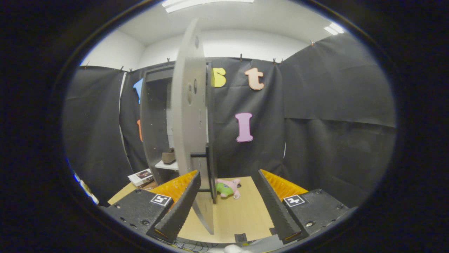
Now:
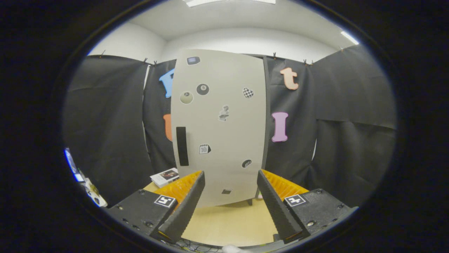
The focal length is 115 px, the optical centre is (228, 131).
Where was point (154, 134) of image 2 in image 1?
[130, 138]
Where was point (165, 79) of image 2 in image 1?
[138, 86]
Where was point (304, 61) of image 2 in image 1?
[273, 60]
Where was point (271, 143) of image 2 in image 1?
[236, 143]
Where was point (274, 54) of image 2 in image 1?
[241, 55]
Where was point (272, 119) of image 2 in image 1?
[235, 120]
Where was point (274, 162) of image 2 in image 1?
[242, 162]
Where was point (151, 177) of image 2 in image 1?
[129, 177]
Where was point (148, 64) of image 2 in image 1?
[124, 72]
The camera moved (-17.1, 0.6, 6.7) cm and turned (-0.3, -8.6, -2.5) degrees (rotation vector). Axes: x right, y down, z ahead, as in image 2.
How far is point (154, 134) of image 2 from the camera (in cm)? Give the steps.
Same point in image 1: (130, 138)
Lens distortion: too large to triangulate
Estimated depth ≈ 103.6 cm
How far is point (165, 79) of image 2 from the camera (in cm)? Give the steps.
Same point in image 1: (138, 86)
Lens distortion: too large to triangulate
Estimated depth ≈ 99.8 cm
